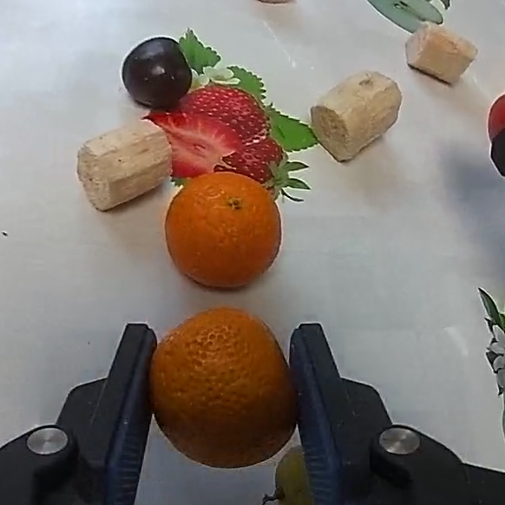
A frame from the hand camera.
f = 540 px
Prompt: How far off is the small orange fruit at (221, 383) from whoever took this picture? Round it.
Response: approximately 0.10 m

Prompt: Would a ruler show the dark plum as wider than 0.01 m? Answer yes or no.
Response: yes

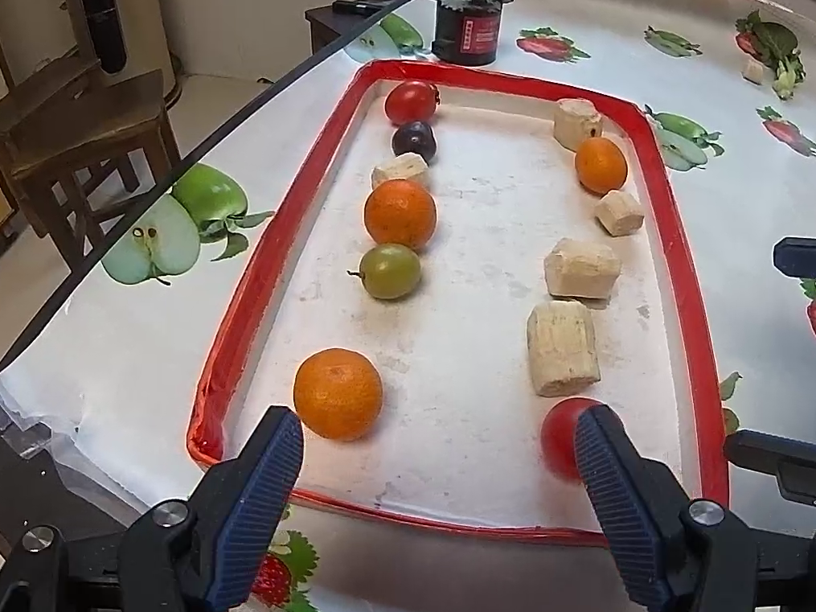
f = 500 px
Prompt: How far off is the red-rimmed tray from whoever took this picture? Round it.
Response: approximately 0.19 m

